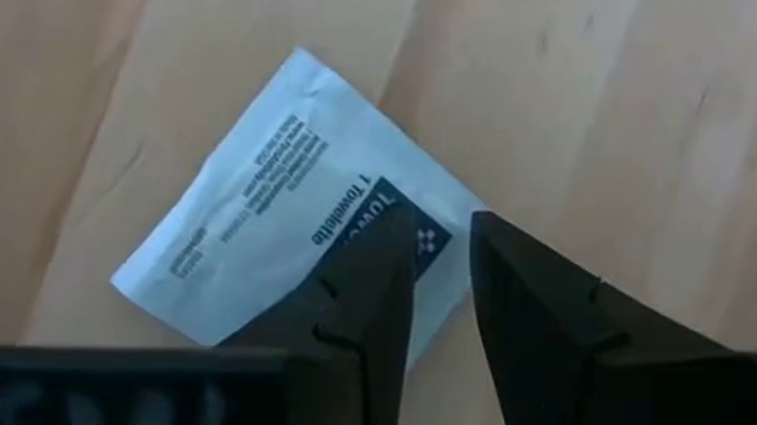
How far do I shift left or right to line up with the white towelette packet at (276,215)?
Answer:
2.9 centimetres left.
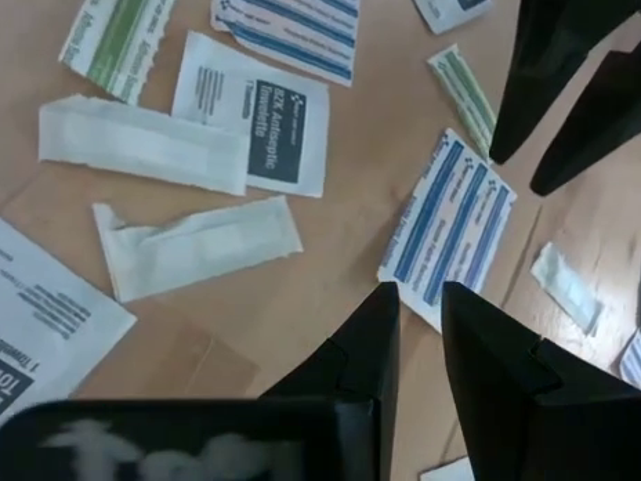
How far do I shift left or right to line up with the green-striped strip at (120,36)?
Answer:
9.7 centimetres left.
